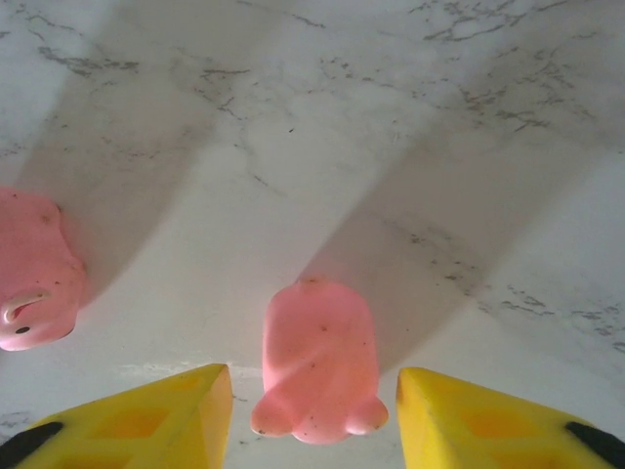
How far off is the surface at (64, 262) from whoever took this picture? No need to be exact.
Roughly 11 centimeters.
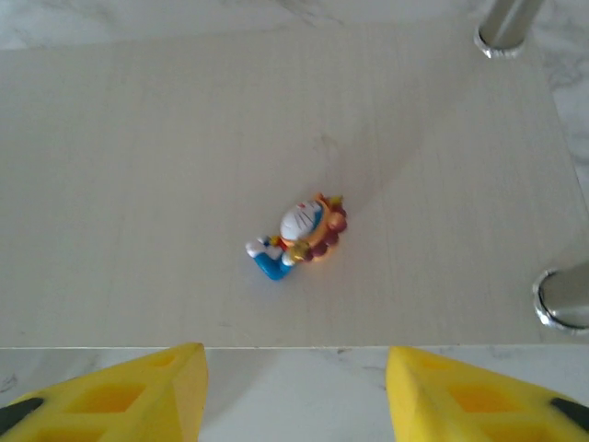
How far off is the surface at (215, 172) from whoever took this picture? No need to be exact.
Roughly 20 centimeters.
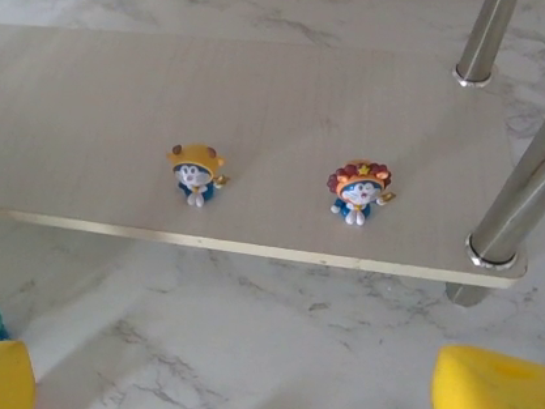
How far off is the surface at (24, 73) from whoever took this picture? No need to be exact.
Roughly 43 centimeters.
